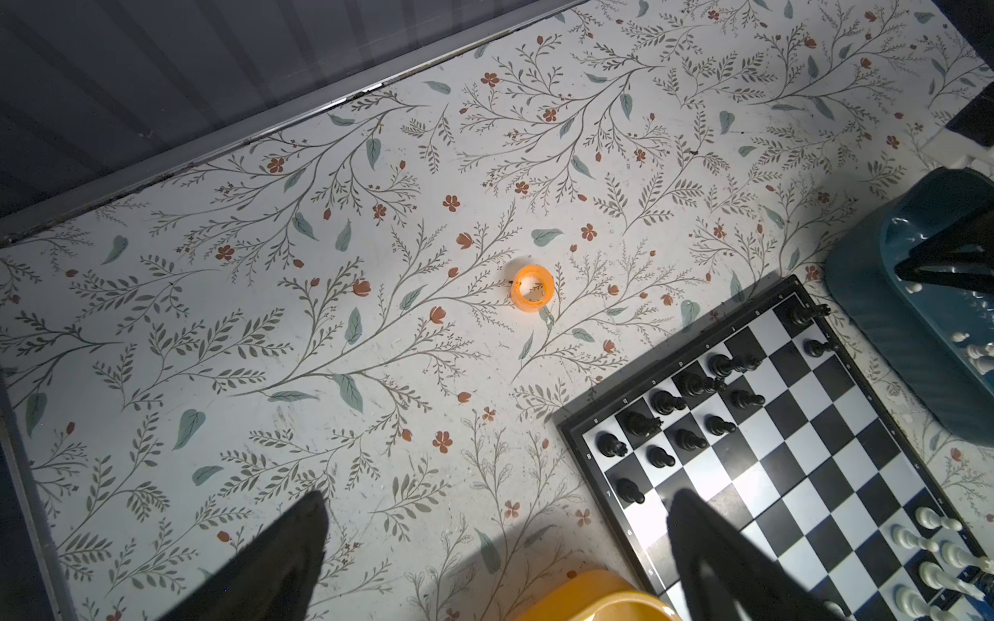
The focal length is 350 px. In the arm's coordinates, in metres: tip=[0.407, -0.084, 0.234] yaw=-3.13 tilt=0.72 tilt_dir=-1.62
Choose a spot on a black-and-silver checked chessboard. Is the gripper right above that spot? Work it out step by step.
Black-and-silver checked chessboard: pixel (816, 477)
Where the gripper would land: (481, 441)
Gap right in the image: about 0.295 m
Gap up in the image: about -0.032 m
Image right, in the arm's axes = (cos(yaw), sin(yaw)) = (cos(-3.13), sin(-3.13)) = (-1.000, -0.012)
Image up, in the arm's axes = (-sin(yaw), cos(yaw)) = (0.012, -1.000)
Move = gap right * image right + gap up * image up = 0.295 * (-1.000, -0.012) + (-0.032) * (0.012, -1.000) = (-0.295, 0.028) m
Goal = tip + move = (0.407, -0.084) + (-0.295, 0.028) = (0.112, -0.056) m
Distance to move = sqrt((-0.295)^2 + 0.028^2) = 0.296 m
Lined up (within 0.02 m)? 0.296 >= 0.02, so no
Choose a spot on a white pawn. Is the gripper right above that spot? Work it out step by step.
White pawn: pixel (902, 535)
Where the gripper would land: (481, 441)
Gap right in the image: about 0.363 m
Gap up in the image: about -0.077 m
Image right, in the arm's axes = (cos(yaw), sin(yaw)) = (cos(-3.13), sin(-3.13)) = (-1.000, -0.012)
Image up, in the arm's axes = (-sin(yaw), cos(yaw)) = (0.012, -1.000)
Move = gap right * image right + gap up * image up = 0.363 * (-1.000, -0.012) + (-0.077) * (0.012, -1.000) = (-0.364, 0.073) m
Goal = tip + move = (0.407, -0.084) + (-0.364, 0.073) = (0.043, -0.011) m
Distance to move = sqrt((-0.364)^2 + 0.073^2) = 0.371 m
Lined up (within 0.02 m)? 0.371 >= 0.02, so no
